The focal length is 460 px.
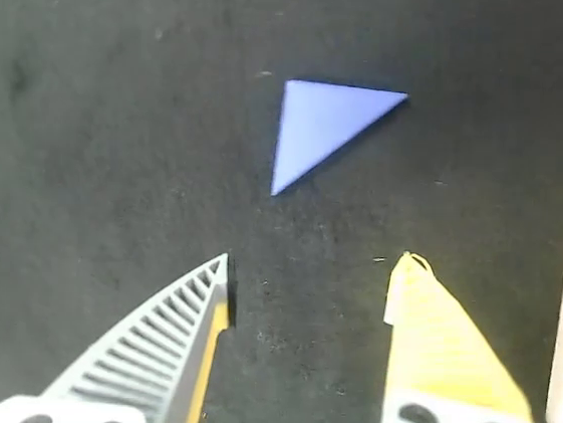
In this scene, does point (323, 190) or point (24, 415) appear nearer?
point (24, 415)

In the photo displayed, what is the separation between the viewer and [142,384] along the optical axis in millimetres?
83

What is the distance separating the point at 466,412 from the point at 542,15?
164mm

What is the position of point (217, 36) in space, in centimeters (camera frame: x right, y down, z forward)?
(-2.7, -7.4, 19.1)

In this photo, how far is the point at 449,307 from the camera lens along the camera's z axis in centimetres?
10.6

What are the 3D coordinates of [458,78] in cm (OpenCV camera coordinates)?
(7.0, -5.3, 18.6)

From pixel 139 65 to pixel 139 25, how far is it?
0.018m

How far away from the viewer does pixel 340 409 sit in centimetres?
22.2

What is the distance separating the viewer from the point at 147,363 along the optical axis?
3.45 inches

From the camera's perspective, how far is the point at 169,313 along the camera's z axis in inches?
3.96

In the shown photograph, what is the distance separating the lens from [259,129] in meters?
0.196

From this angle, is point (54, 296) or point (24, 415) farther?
point (54, 296)

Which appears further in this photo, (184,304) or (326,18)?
(326,18)

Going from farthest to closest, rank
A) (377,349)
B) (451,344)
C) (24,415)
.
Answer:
(377,349)
(451,344)
(24,415)

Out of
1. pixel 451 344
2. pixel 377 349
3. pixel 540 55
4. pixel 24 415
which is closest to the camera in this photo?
pixel 24 415

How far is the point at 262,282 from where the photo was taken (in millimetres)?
211

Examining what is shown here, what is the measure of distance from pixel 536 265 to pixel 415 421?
0.494 feet

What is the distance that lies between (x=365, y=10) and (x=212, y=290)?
0.133 m

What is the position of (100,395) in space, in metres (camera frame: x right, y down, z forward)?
(-0.032, 0.032, 0.080)

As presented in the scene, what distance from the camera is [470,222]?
0.198 metres

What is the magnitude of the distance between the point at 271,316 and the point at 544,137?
0.137 m

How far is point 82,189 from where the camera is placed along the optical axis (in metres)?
0.208

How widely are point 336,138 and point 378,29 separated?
0.046m
